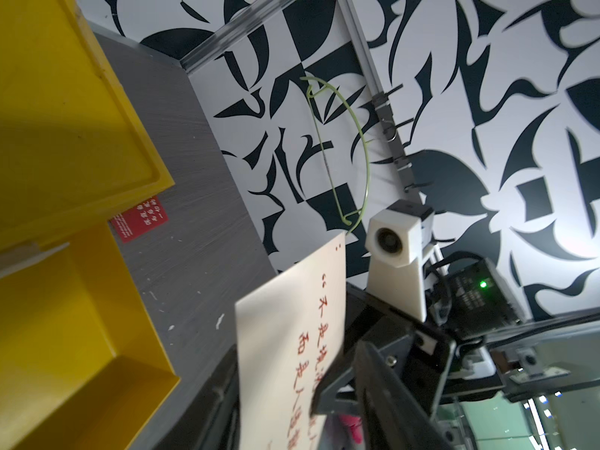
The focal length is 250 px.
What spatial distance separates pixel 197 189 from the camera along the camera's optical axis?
0.578 meters

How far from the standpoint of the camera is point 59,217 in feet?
0.404

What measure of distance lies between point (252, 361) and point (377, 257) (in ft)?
0.422

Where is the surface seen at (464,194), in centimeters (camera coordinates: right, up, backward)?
(43.0, 7.6, -66.2)

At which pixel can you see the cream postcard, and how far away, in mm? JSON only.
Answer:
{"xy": [282, 330], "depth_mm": 93}

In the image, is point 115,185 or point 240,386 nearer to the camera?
point 240,386

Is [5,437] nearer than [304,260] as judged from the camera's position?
No

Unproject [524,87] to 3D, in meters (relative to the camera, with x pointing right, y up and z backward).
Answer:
(0.515, 0.297, -0.572)

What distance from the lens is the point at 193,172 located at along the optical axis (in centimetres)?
58.3

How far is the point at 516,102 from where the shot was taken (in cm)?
58.3

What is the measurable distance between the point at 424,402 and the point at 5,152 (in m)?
0.274

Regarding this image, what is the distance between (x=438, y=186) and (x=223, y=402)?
729mm

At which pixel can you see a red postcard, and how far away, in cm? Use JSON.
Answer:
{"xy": [139, 218], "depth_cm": 42.0}

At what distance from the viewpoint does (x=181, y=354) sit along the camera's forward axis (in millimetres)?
415

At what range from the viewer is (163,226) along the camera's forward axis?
0.459m

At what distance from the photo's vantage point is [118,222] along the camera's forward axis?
384 mm

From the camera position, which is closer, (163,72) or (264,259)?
(163,72)

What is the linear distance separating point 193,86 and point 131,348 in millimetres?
724

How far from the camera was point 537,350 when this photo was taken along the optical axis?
70.8cm
